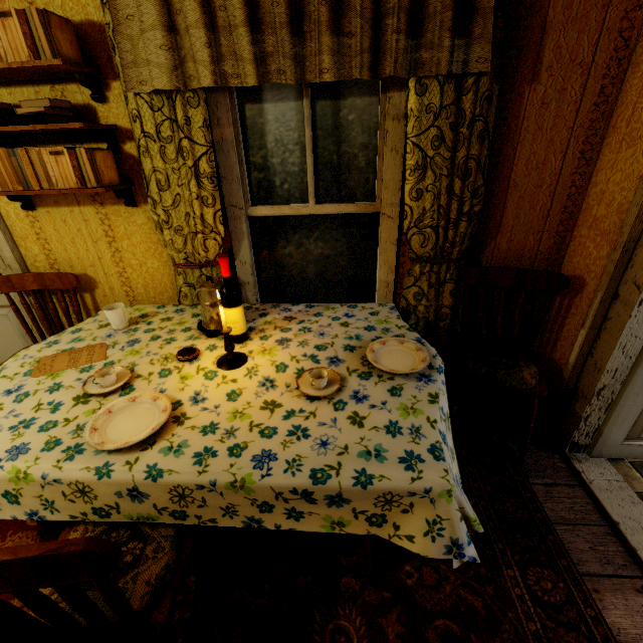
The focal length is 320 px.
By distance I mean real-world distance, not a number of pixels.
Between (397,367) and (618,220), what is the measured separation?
138cm

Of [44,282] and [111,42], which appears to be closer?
[111,42]

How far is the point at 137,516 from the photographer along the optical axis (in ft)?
3.76

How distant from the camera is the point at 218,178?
193cm

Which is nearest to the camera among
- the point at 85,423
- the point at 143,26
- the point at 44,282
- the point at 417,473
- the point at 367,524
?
the point at 417,473

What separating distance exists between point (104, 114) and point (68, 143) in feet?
1.00

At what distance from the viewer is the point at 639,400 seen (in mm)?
1763

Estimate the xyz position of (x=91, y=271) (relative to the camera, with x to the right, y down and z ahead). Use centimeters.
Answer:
(-163, -35, 228)

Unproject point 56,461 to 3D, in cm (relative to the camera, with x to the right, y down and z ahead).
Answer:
(-91, 48, 111)

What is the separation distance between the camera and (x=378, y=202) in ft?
6.45

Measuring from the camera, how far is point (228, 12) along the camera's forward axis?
1.40 m

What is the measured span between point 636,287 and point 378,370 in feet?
4.25

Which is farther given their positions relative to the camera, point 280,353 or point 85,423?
point 280,353

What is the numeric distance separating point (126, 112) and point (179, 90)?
45cm

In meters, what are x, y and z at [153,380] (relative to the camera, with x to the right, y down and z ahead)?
(-0.77, 0.27, 1.48)

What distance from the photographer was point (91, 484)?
1.08 m

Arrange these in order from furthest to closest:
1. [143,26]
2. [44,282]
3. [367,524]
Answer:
[44,282], [143,26], [367,524]

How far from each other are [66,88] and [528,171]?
8.52 ft

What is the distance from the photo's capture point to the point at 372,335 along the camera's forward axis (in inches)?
69.0

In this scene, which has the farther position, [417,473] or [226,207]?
[226,207]

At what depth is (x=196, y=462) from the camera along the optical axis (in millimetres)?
1082

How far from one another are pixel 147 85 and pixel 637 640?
3.23 metres

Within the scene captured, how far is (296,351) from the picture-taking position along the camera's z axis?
164cm
